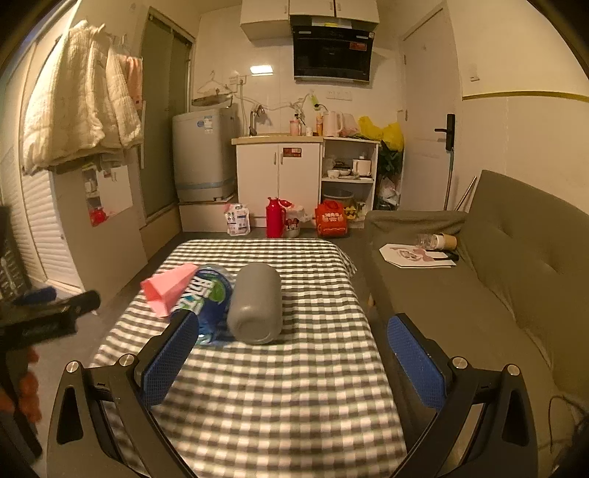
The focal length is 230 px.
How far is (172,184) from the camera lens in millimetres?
1808

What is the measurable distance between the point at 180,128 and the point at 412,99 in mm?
2060

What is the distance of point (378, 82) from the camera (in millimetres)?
1725

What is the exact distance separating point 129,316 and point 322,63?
2.318 m

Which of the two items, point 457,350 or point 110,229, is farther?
point 110,229

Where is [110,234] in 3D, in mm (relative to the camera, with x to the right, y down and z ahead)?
(-1104, -77, 1033)

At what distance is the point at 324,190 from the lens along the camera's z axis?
2.051 metres

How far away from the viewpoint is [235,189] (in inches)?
78.92

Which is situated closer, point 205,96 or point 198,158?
point 198,158

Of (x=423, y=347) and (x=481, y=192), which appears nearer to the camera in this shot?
(x=423, y=347)

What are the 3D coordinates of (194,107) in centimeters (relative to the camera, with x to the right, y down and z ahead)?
(-103.0, -143.1, 184.9)

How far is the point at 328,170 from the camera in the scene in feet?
6.423

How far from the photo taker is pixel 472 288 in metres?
0.673

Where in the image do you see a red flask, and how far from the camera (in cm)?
[274, 217], 161.3 cm

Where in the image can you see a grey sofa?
(490, 279)

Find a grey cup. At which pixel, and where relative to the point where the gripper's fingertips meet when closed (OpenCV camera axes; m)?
(256, 303), offset (-0.046, 0.031, 0.133)

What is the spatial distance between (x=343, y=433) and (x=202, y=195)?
6.473 ft

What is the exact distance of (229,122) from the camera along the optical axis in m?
1.763

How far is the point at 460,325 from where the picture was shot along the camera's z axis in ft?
1.698

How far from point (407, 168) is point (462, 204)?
933 mm
